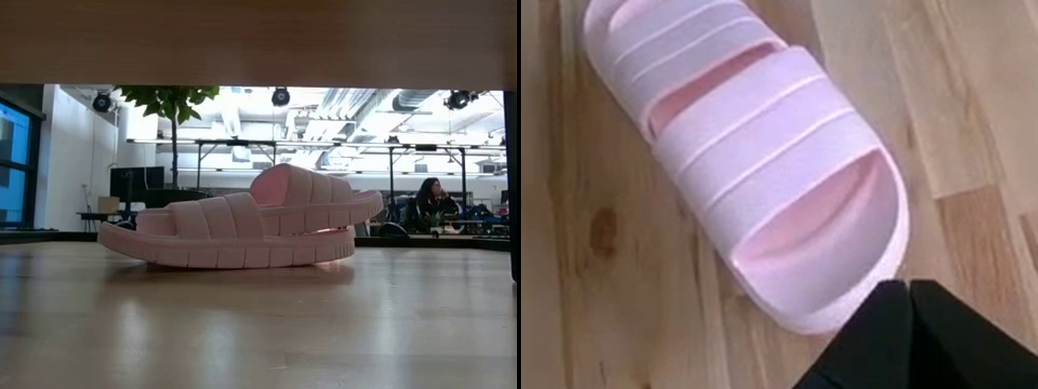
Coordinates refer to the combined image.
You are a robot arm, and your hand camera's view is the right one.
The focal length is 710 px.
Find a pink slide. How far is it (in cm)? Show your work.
Position in the image: (747, 168)
Edges: (678, 189), (830, 80)
Apparent size = sqrt((830 - 678)^2 + (189 - 80)^2) = 187 px
Actual size: about 9.3 cm
Depth = focal length * actual size / apparent size = 710 * 9.3 / 187 = 35.3 cm
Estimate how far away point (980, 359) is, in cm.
7.8
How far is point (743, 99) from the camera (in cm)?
34.7
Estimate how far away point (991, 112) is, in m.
0.438
